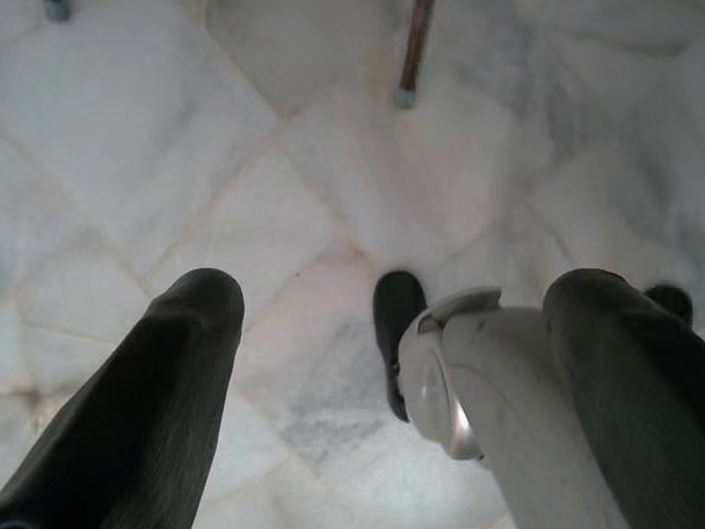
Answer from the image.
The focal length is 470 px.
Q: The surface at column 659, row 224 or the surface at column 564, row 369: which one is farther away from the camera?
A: Looks like the surface at column 659, row 224.
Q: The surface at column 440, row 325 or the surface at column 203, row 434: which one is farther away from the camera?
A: Looks like the surface at column 440, row 325.
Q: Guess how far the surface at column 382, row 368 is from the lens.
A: Close to 0.604 m.
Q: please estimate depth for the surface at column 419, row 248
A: Maybe 0.600 m.
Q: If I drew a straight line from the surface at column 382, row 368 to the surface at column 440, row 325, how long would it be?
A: I get 0.321 m.
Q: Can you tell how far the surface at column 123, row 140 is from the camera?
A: It's 0.606 m away.
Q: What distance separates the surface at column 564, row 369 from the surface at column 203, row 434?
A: Somewhere around 0.070 m.
